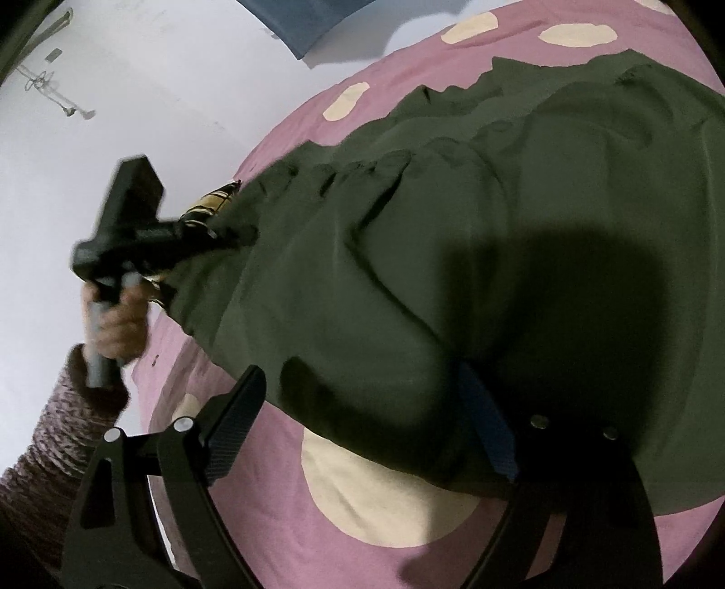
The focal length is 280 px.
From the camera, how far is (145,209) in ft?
0.67

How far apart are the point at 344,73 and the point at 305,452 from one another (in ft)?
3.00

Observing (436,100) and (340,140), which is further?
(340,140)

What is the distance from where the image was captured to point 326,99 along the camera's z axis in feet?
1.64

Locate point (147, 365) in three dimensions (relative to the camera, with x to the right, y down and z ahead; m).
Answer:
(-0.601, 0.192, 0.590)

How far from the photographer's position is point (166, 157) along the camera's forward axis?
2.667 feet

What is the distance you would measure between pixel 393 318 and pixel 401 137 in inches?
6.18

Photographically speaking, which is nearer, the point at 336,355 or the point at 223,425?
the point at 223,425

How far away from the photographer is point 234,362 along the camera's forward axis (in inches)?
7.73

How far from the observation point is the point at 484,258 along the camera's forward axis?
0.11 meters

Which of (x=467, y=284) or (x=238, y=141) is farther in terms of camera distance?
(x=238, y=141)

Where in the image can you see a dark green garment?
[521,218]

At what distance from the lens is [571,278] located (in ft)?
0.28

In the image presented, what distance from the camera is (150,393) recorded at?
45.4 centimetres

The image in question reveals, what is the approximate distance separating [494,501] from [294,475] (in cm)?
12.1

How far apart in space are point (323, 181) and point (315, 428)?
189mm

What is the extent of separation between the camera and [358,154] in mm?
228

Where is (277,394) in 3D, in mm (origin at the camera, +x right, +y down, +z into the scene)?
(-50, 57, 152)
